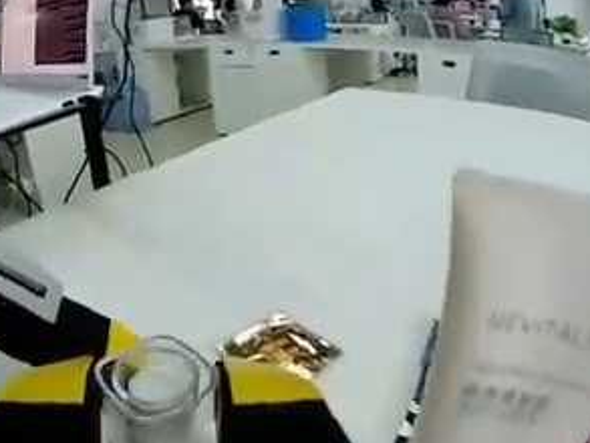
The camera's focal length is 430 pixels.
Taking the spot at pixel (x=43, y=317) as the closer one, how much farther is the spot at pixel (x=311, y=160)? Answer: 502 mm
Find which of the spot at pixel (x=311, y=41) and the spot at pixel (x=31, y=274) lies farther from the camera. Answer: the spot at pixel (x=311, y=41)
Estimate the true distance between the spot at pixel (x=109, y=236) and the spot at pixel (x=43, y=317). Answer: 315 mm
Estimate the distance between the camera and the spot at pixel (x=460, y=284). Answer: 81 mm
How far away from the viewer does the spot at pixel (x=109, y=236) sit? Answer: 423 mm
